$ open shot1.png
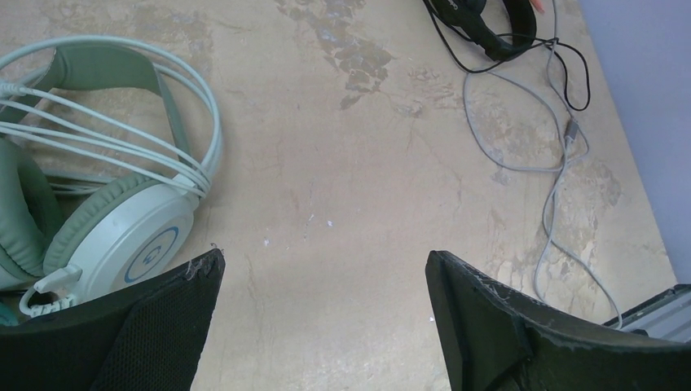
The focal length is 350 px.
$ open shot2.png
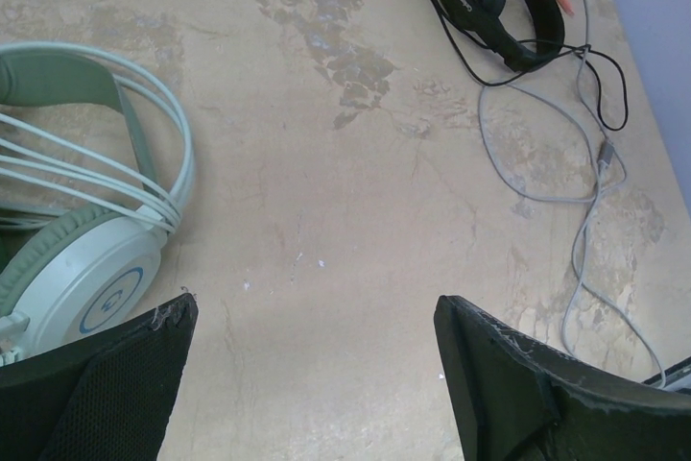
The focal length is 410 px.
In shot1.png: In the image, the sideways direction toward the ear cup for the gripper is left.
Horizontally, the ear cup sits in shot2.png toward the left.
